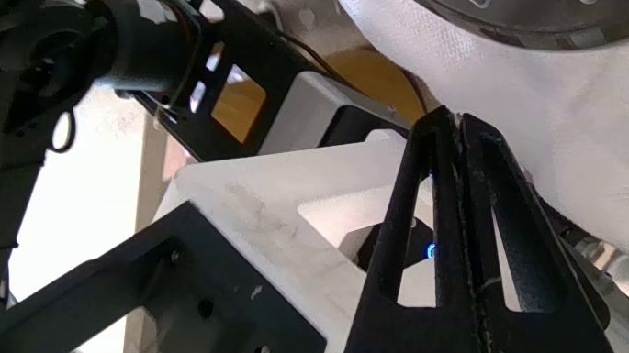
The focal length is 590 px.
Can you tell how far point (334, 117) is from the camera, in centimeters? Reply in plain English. The depth of point (334, 117) is 51.2 cm.
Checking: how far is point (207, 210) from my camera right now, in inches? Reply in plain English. From the lens, point (207, 210) is about 11.1 in away.
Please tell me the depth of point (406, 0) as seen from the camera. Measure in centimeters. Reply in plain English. Point (406, 0) appears at a camera distance of 40.2 cm.
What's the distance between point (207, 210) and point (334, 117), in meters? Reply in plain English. In the real scene, point (207, 210) and point (334, 117) are separated by 0.249 m, point to point.
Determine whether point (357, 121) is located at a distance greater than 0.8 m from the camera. nope
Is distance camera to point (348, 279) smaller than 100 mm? nope
